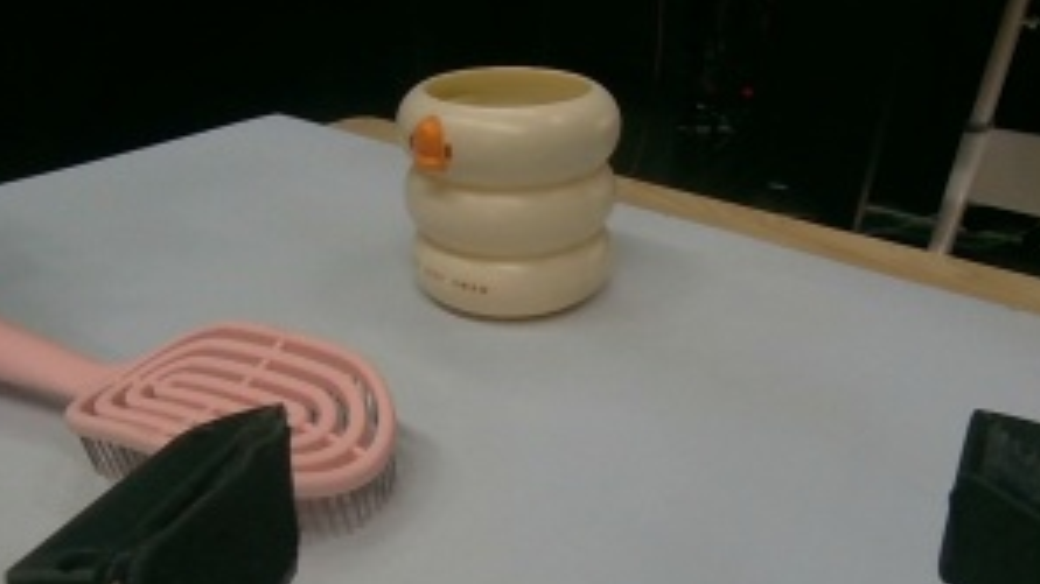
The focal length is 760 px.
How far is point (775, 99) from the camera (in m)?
1.864
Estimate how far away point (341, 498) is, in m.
0.258
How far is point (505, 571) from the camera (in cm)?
23.8
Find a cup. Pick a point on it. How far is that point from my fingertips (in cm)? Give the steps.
Where the fingertips would meet: at (600, 463), depth ≈ 11.2 cm
Cup: at (509, 187), depth ≈ 32.4 cm
Forward = object depth - fingertip depth = 32.4 - 11.2 = 21.2 cm
Right of the fingertips ≈ -2.2 cm
Down from the fingertips ≈ -10.2 cm
Total distance = √(forward² + right² + down²) = √(21.2² + (-2.2)² + (-10.2)²) = 23.6 cm
